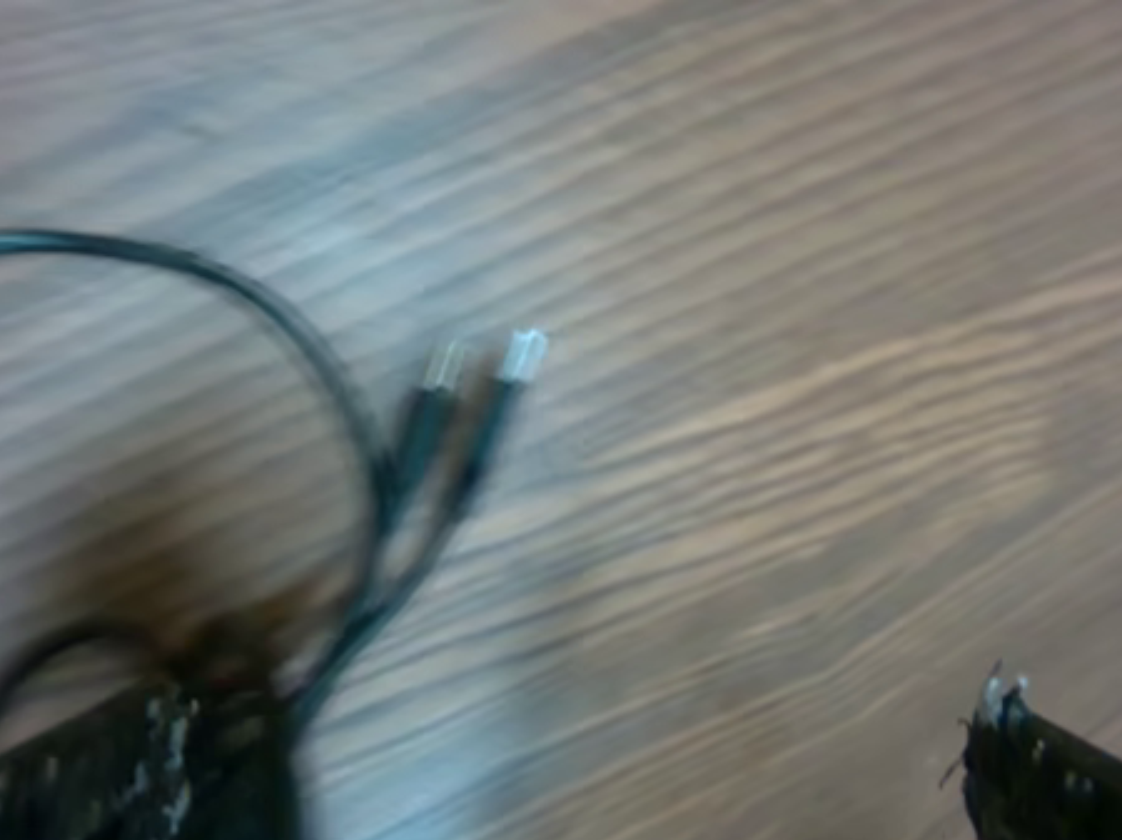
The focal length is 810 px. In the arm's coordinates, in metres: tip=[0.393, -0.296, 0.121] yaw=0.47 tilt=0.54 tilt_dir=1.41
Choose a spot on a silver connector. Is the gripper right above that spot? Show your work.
Silver connector: pixel (524, 350)
Spot straight below the gripper: (422, 563)
Offset right in the picture ≈ 0.028 m
Offset up in the picture ≈ 0.058 m
Picture right, in the arm's axes = (cos(yaw), sin(yaw)) = (cos(0.47), sin(0.47)) = (0.892, 0.453)
Picture up, in the arm's axes = (-sin(yaw), cos(yaw)) = (-0.453, 0.892)
Move = offset right * picture right + offset up * picture up = 0.028 * (0.892, 0.453) + 0.058 * (-0.453, 0.892) = (-0.001, 0.064) m
Target = tip + move = (0.393, -0.296) + (-0.001, 0.064) = (0.392, -0.232) m
Length of the move = sqrt((-0.001)^2 + 0.064^2) = 0.064 m
Lined up (within 0.02 m)? 0.064 >= 0.02, so no
